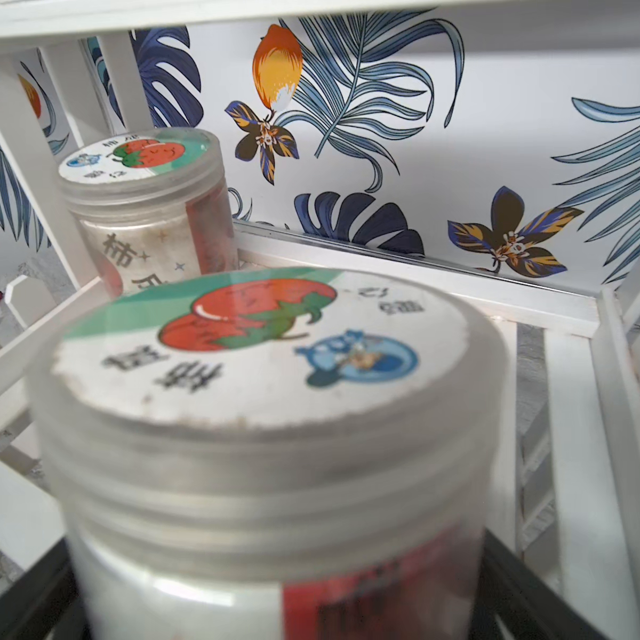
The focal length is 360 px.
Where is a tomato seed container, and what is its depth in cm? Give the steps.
Position in the image: (143, 185)
Edges: (81, 224), (226, 190)
Span in the image = sqrt((226 - 81)^2 + (224 - 190)^2) = 149 px
Actual span ≈ 7.1 cm
Depth = focal length * actual span / span in the image = 360 * 7.1 / 149 = 17.2 cm
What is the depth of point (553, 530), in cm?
12.7
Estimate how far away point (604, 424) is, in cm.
14.7
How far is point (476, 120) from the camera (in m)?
0.390
